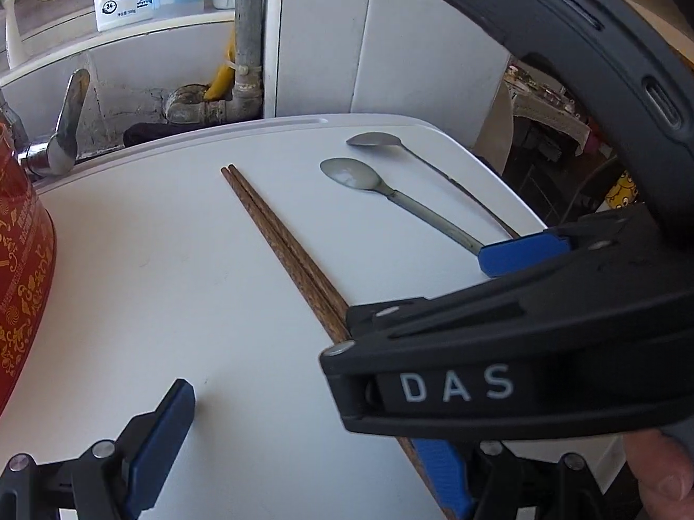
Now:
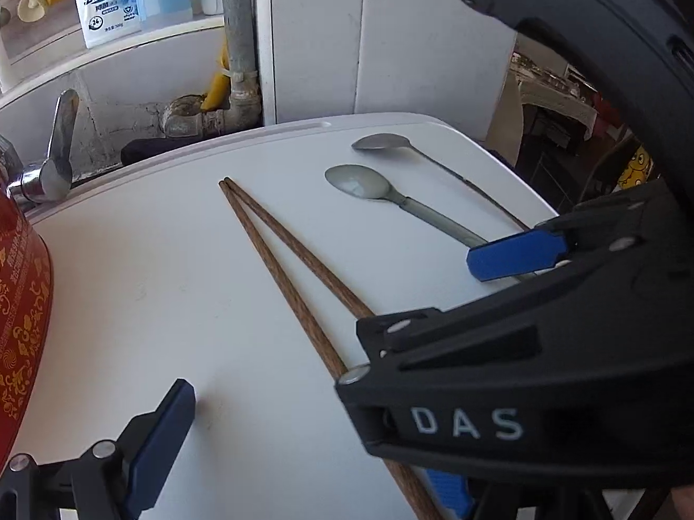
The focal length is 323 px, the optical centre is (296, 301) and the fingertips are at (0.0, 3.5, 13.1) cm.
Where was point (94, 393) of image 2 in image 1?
[94, 354]
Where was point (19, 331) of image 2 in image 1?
[23, 289]
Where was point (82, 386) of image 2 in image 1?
[82, 347]
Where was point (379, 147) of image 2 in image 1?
[372, 144]
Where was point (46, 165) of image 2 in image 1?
[53, 140]
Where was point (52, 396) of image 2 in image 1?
[51, 356]
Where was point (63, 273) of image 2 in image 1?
[66, 243]
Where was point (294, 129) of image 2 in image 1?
[292, 123]
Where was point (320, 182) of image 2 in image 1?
[316, 173]
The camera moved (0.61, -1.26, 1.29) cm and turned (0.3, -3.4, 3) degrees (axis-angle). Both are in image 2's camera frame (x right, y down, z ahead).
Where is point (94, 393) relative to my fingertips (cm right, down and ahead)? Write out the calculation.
Same point in image 1: (94, 354)
Lens distortion: too large to triangulate
Depth ≈ 12.4 cm
Right of the camera ≈ -9.4 cm
Down from the camera ≈ 4.3 cm
From the fingertips = (right, down, depth) - fingertips = (-9.4, 4.3, 12.4) - (0.0, 3.5, 13.1) = (-9.4, 0.8, -0.7) cm
Between the fingers? no
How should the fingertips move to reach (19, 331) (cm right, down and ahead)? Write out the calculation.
Same point in image 1: (23, 289)
Lens distortion: too large to triangulate
Depth ≈ 11.9 cm
Right of the camera ≈ -14.2 cm
Down from the camera ≈ 1.5 cm
From the fingertips = (right, down, depth) - fingertips = (-14.2, 1.5, 11.9) - (0.0, 3.5, 13.1) = (-14.2, -2.0, -1.2) cm
Between the fingers? no
